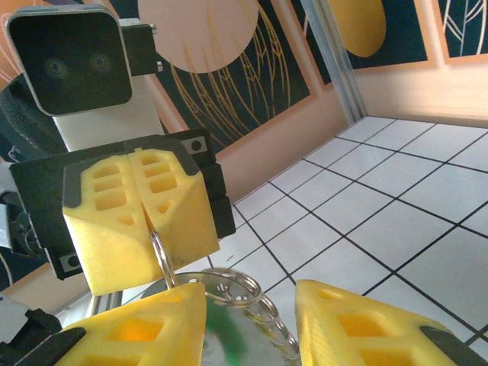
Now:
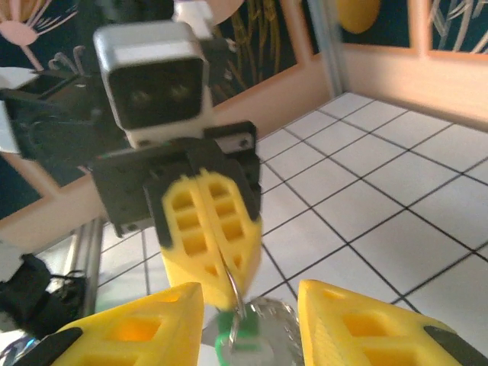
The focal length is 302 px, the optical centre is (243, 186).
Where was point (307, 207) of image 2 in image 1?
[340, 236]
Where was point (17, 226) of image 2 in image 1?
[38, 283]
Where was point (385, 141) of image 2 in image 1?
[416, 157]
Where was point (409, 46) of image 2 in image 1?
[425, 58]
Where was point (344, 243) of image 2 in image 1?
[389, 272]
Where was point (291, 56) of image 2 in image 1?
[303, 87]
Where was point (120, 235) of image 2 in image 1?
moved
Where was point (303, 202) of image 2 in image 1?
[335, 231]
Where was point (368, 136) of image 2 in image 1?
[396, 155]
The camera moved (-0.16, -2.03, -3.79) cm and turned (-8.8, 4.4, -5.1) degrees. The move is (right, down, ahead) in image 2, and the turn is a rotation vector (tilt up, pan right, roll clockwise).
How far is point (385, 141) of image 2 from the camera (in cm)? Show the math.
In image 1: (416, 157)
Lens distortion: small
With the camera's turn undone = (416, 157) rotated by (8.8, -4.4, 5.1) degrees = (394, 126)
Disparity in y = 126 - 141 = -15 px
Pixels from centre = 126 - 186 = -60 px
Depth = (focal length * move down - pixels from centre * move ahead) / disparity = (302 * (-2.03) - (-60) * (-3.79)) / (-15) = (-613.06 - 227.4) / (-15) = -840.46 / (-15) = 56.0 cm
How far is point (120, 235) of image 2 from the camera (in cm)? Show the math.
In image 1: it moved, so can't triangulate
Estimated depth ≈ 19.8 cm
